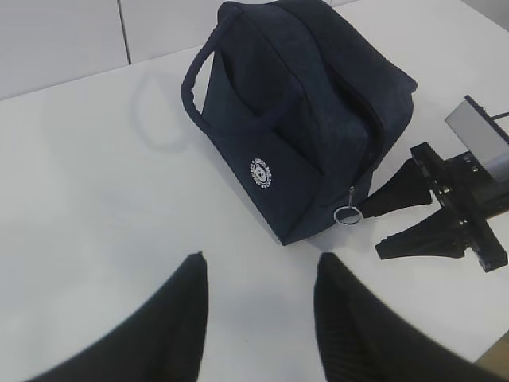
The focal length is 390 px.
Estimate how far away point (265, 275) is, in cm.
42.0
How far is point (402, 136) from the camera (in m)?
0.560
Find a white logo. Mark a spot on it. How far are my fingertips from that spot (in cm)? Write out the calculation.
Where the fingertips would meet: pixel (261, 280), depth ≈ 12.0 cm
White logo: pixel (261, 171), depth ≈ 40.8 cm
Ahead = object depth − fingertip depth = 40.8 − 12.0 = 28.8 cm
Right of the fingertips ≈ 0.5 cm
Down from the fingertips ≈ -3.8 cm
Straight-line distance = √(ahead² + right² + down²) = √(28.8² + 0.5² + (-3.8)²) = 29.1 cm
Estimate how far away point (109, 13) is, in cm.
50.6
